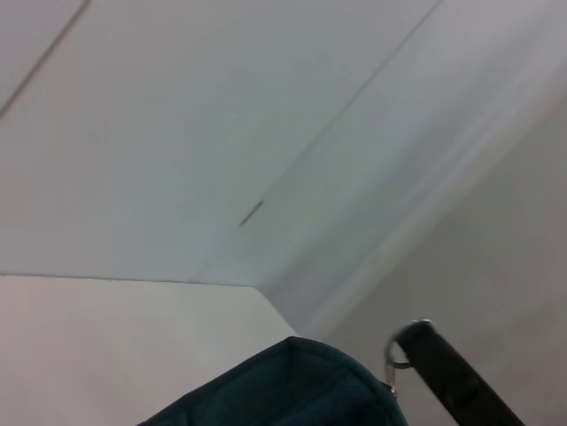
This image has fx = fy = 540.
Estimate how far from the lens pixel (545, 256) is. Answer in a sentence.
Pixel (545, 256) has a depth from the camera of 1546 millimetres.
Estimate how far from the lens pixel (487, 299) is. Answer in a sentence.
Pixel (487, 299) has a depth from the camera of 1581 millimetres.
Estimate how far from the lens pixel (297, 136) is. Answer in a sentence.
Pixel (297, 136) has a depth from the camera of 605 millimetres.
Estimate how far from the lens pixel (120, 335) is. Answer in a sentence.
Pixel (120, 335) has a depth from the camera of 502 millimetres.
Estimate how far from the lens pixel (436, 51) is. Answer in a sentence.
Pixel (436, 51) has a depth from the camera of 691 millimetres.
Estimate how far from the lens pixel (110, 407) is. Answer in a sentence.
Pixel (110, 407) has a depth from the camera of 413 millimetres.
